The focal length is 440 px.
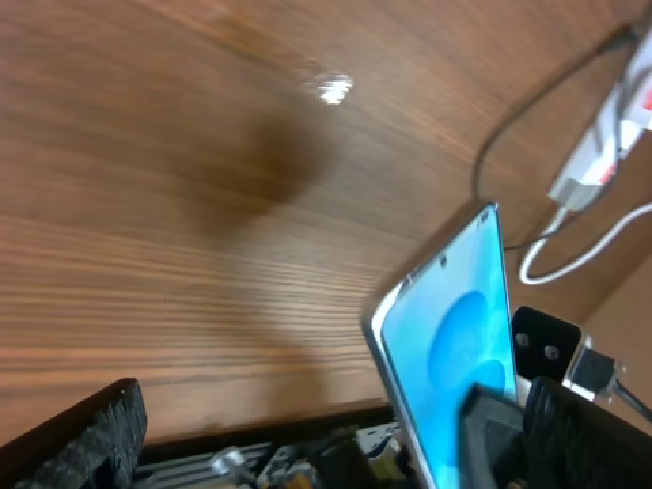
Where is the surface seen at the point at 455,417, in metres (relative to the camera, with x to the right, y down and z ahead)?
(0.053, 0.071, 0.178)

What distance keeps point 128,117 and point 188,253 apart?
9.7cm

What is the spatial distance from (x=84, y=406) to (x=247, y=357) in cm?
31.9

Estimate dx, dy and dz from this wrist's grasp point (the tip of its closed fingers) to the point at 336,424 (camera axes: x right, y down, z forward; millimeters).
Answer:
(11, 186, 442)

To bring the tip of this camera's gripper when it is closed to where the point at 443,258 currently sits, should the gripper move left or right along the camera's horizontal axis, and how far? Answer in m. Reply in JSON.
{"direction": "right", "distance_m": 0.037}

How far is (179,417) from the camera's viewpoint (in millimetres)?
398

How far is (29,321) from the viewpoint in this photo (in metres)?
0.266

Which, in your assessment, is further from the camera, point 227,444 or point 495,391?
point 227,444

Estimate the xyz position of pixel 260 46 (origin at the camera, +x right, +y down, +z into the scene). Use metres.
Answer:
(-0.034, -0.103, 0.229)

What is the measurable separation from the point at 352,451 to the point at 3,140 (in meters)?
0.463

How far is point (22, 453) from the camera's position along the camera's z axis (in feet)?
0.207

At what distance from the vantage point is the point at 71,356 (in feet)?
0.975

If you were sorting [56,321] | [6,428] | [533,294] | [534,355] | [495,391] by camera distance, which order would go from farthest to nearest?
[533,294] → [6,428] → [56,321] → [534,355] → [495,391]

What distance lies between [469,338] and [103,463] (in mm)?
129

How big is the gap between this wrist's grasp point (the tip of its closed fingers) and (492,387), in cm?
12.2

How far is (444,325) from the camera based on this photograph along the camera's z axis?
154mm

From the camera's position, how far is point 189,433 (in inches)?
16.56

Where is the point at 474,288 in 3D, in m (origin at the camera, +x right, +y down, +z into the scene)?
(0.055, 0.016, 0.161)

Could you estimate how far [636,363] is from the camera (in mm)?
734

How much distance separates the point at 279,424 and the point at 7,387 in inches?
10.96

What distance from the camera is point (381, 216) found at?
0.354 meters

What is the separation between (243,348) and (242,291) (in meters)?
0.068

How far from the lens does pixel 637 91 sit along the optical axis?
14.44 inches

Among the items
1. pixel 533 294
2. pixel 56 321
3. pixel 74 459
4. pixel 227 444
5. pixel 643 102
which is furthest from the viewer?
pixel 533 294

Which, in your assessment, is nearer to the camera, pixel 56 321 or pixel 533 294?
pixel 56 321

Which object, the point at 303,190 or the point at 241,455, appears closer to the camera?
the point at 303,190

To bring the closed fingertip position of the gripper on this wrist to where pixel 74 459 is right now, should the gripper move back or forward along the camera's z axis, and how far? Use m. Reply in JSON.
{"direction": "back", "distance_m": 0.023}
